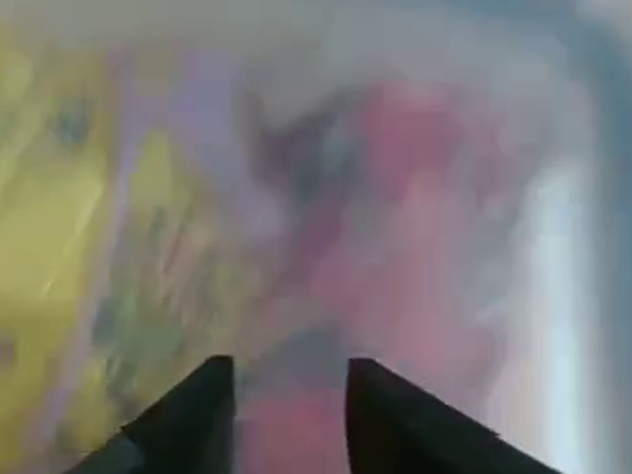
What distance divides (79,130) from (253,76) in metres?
0.067

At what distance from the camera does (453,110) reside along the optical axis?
0.896 ft

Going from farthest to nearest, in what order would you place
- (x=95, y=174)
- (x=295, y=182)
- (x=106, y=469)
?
1. (x=295, y=182)
2. (x=95, y=174)
3. (x=106, y=469)

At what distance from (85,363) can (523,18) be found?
9.71 inches

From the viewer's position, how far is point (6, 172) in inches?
6.85

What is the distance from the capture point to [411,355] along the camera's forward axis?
0.783 feet

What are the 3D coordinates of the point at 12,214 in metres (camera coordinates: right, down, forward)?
(-0.089, -0.007, 0.173)

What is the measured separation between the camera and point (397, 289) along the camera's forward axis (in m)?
0.241

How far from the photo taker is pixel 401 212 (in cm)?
24.9

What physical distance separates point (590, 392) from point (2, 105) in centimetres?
25.9

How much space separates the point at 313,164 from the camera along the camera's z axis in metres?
0.232

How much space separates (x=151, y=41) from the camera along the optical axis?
20.7cm

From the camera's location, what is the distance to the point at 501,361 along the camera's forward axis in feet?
0.856

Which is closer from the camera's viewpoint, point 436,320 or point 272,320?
point 272,320

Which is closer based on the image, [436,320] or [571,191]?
[436,320]

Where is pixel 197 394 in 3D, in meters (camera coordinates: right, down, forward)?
(-0.017, 0.022, 0.085)

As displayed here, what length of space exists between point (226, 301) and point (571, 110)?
197mm

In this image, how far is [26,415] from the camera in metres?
0.164

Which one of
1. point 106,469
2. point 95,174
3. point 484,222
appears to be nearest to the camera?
point 106,469

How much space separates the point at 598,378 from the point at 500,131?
11.6 cm

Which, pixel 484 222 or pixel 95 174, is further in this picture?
pixel 484 222

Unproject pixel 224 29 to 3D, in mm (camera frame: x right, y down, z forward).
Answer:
(-33, -73, 223)

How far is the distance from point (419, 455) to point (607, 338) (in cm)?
25.1
